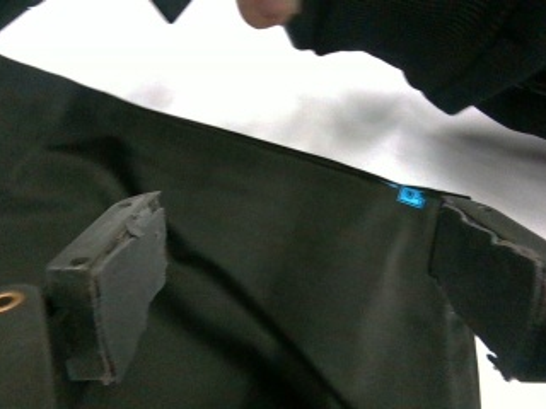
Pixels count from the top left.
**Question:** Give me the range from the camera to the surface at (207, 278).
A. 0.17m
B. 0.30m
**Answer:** A

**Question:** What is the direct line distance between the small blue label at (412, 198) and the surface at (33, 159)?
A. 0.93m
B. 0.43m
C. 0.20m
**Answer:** C

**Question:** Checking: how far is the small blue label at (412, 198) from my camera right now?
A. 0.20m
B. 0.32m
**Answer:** A

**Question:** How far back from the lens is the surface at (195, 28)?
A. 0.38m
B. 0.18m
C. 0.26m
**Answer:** C

